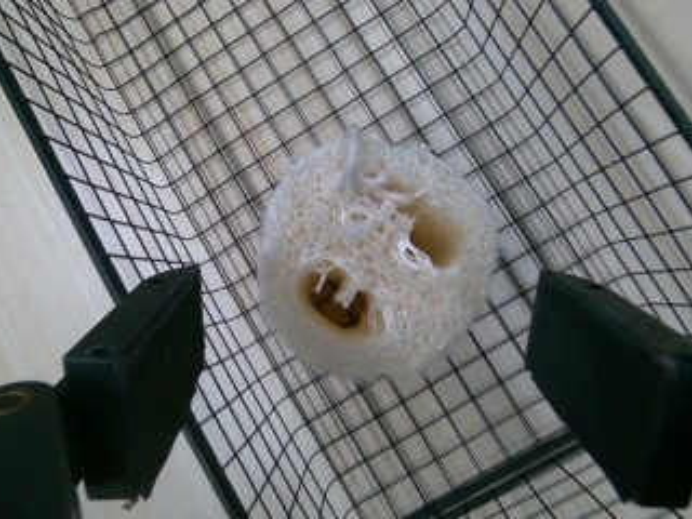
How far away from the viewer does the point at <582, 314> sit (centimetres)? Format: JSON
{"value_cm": 8}

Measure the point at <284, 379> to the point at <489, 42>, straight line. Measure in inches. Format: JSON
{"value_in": 6}

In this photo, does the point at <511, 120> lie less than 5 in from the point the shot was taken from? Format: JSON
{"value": false}

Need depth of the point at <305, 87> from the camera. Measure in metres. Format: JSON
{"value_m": 0.20}

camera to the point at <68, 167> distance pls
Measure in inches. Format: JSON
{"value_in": 8}

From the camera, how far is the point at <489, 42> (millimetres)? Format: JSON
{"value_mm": 197}

